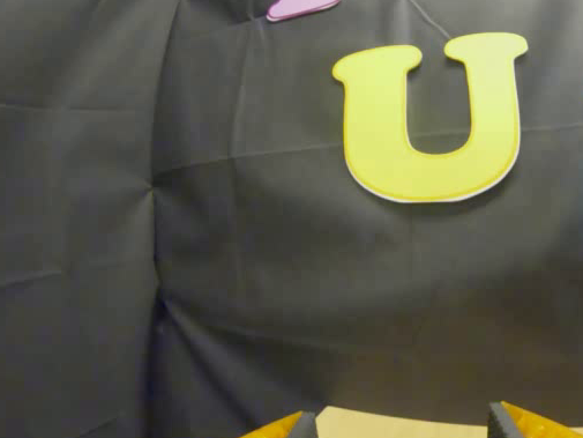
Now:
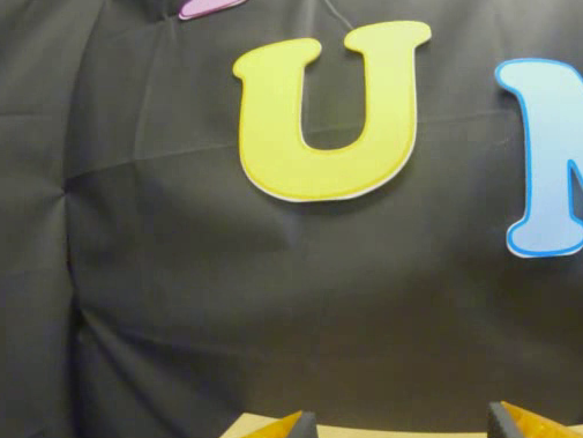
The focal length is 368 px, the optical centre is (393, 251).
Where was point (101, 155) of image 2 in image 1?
[195, 151]
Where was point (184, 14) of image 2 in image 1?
[272, 16]
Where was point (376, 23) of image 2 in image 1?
[475, 33]
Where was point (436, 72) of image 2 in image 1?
[534, 83]
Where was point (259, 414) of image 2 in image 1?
[340, 407]
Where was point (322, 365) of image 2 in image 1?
[419, 361]
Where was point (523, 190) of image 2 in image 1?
out of view
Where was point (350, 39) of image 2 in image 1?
[450, 48]
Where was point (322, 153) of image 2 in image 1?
[429, 156]
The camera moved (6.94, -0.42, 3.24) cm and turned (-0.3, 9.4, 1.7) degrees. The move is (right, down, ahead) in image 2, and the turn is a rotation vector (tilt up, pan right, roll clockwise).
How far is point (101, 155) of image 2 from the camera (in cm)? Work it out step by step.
Match in image 1: (195, 151)
Lens distortion: too large to triangulate
Depth by eye ≈ 60.8 cm
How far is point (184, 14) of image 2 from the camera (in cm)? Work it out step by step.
Match in image 1: (272, 16)
Lens distortion: too large to triangulate
Depth by eye ≈ 57.5 cm
